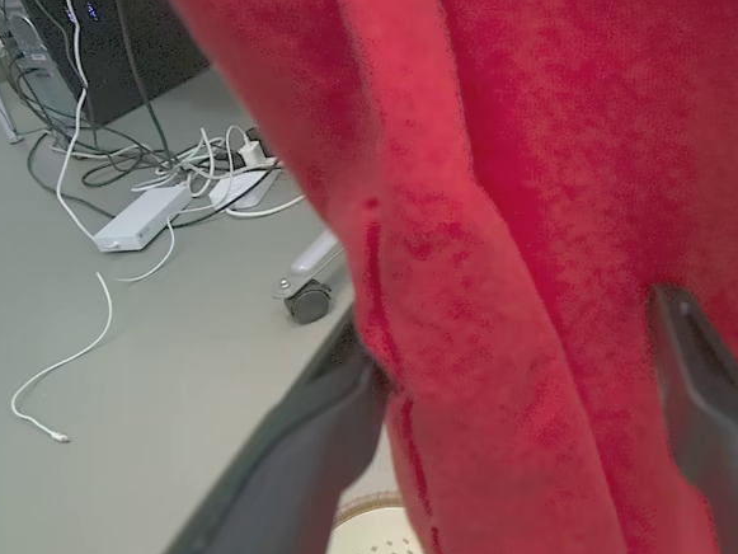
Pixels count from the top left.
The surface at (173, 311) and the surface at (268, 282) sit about 150 millimeters from each other.
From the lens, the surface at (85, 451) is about 870 millimeters away.
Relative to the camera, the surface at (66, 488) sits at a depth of 830 millimeters.
